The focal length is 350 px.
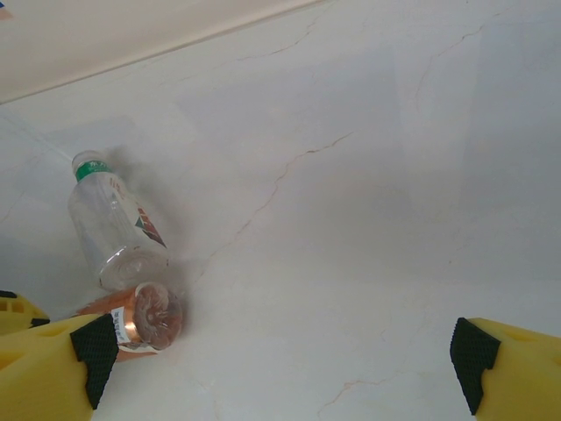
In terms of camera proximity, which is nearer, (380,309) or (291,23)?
(380,309)

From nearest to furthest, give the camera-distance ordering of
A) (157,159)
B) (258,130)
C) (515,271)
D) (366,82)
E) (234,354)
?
(515,271), (234,354), (366,82), (258,130), (157,159)

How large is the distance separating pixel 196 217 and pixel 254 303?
0.390 ft

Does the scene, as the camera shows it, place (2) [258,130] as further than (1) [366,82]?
Yes

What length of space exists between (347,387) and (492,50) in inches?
12.74

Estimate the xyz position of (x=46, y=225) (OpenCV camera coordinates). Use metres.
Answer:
(-0.311, 0.020, 0.456)

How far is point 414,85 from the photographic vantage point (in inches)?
13.18

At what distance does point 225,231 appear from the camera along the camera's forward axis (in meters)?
0.343

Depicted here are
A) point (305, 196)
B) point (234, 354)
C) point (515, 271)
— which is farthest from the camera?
point (305, 196)

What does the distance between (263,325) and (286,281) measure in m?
0.041

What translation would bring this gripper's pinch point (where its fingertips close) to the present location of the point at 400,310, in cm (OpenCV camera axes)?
(8.8, 4.0, 15.8)

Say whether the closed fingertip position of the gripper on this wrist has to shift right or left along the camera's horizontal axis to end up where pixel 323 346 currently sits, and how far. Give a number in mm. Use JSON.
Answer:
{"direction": "right", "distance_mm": 33}

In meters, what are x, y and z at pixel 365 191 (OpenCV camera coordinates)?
(0.077, -0.017, 0.305)

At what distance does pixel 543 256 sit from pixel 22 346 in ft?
0.937

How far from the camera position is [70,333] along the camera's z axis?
0.077m

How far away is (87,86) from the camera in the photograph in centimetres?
58.6

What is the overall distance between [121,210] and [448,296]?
0.960 feet

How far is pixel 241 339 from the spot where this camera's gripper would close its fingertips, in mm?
210

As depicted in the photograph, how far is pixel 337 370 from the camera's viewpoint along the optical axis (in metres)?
0.250

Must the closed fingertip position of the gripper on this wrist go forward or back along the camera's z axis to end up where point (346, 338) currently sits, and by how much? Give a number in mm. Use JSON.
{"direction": "forward", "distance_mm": 164}

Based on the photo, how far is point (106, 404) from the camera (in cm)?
30.8

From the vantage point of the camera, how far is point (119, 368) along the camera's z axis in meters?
0.319

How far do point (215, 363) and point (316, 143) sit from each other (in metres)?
0.225

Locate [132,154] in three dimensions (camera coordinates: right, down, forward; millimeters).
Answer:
(-193, -74, 454)

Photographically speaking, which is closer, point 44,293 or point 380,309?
point 380,309

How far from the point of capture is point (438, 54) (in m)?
0.340

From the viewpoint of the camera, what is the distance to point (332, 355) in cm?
25.6
